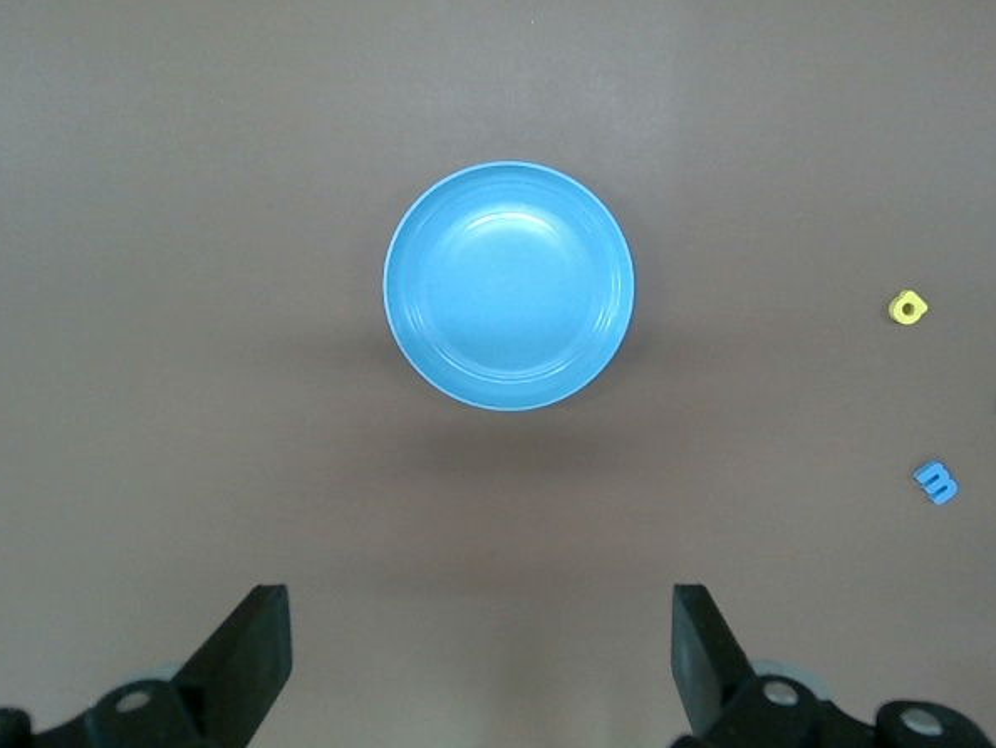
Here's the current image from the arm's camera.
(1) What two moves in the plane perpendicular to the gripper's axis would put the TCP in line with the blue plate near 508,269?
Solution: Left 2 mm, then up 98 mm.
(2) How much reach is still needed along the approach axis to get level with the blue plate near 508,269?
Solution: About 373 mm.
